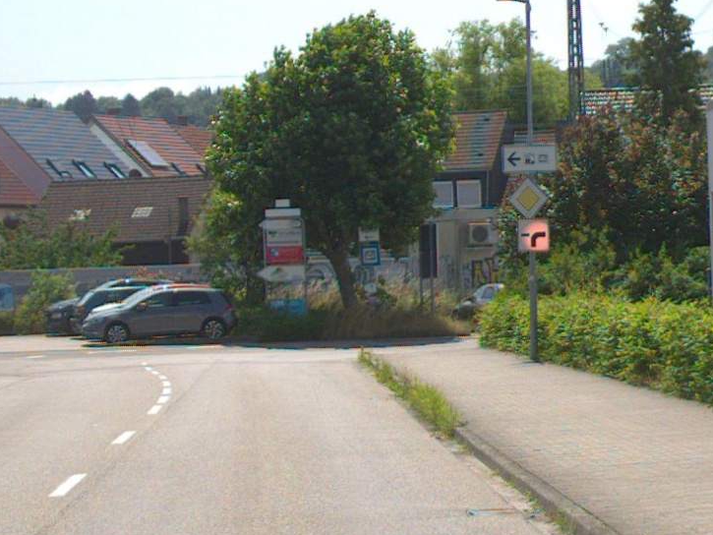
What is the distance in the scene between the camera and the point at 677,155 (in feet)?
245

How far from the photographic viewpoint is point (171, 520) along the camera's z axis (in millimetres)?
22328

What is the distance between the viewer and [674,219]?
73.9 meters

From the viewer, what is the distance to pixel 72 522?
2212 centimetres

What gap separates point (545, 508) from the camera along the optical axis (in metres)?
23.3

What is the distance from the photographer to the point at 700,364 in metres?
40.9

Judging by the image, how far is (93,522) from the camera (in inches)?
871

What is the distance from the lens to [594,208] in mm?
74646

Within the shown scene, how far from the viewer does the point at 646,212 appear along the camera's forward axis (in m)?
74.4
